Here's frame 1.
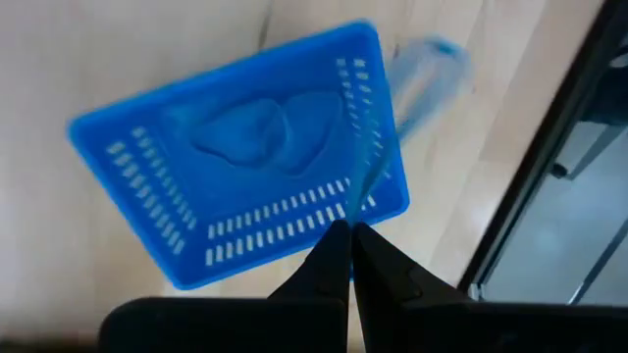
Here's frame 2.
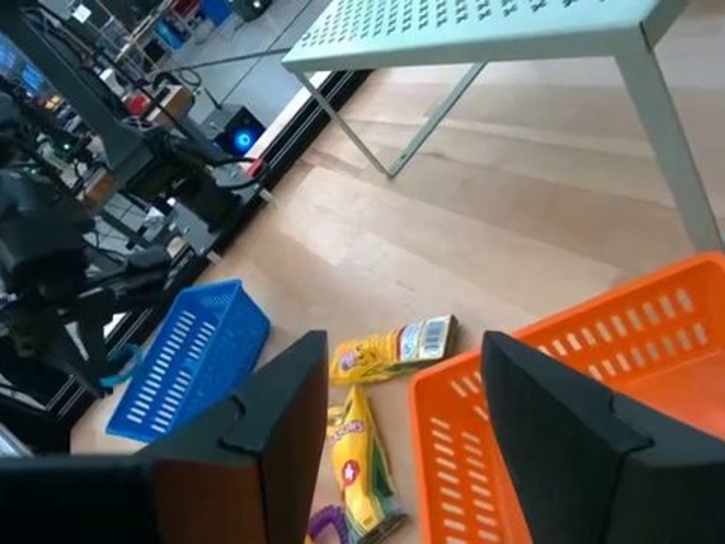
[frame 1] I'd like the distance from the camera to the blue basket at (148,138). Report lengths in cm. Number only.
19.2
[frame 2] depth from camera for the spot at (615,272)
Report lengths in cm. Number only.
28.3
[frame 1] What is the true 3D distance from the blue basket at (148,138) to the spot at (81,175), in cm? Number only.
5.2
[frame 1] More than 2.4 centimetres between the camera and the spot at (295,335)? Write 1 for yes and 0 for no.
1
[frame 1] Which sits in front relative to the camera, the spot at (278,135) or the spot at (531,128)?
spot at (278,135)
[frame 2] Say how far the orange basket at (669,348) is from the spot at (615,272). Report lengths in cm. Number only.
6.5
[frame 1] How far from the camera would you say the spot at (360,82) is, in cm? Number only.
19.6
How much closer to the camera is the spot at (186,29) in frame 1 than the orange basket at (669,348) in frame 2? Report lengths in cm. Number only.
4.2
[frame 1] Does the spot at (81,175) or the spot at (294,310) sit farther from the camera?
spot at (81,175)
